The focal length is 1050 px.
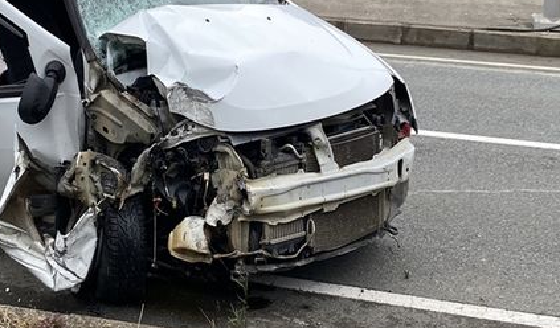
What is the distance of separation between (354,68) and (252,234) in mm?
1112

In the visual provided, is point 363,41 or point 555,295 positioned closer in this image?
point 555,295

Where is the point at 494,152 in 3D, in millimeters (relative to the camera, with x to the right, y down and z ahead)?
(1572, -86, 7891)

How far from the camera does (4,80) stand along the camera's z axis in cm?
532

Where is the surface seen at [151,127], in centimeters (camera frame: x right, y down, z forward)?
(-59, -17, 481)

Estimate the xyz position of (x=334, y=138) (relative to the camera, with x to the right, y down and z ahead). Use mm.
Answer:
(260, -125, 5112)

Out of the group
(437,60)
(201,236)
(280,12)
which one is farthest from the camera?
(437,60)

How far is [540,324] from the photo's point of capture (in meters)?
5.22

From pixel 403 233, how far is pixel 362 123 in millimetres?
1166

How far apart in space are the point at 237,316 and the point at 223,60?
1.21 meters

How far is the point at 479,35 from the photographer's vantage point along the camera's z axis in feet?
40.4

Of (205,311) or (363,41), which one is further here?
(363,41)

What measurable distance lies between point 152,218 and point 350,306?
3.69 feet

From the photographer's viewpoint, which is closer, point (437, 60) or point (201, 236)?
point (201, 236)

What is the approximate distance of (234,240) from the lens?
477cm

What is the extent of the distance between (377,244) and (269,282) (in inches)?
32.9

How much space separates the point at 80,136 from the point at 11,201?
466 mm

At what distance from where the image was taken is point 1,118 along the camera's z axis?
5.06 m

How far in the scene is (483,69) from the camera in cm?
1100

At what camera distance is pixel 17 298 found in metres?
5.23

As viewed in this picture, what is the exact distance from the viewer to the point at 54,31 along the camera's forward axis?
5.39 meters

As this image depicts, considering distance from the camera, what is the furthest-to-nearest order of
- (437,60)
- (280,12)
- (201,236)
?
(437,60) → (280,12) → (201,236)

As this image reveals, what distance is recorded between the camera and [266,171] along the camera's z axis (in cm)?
483
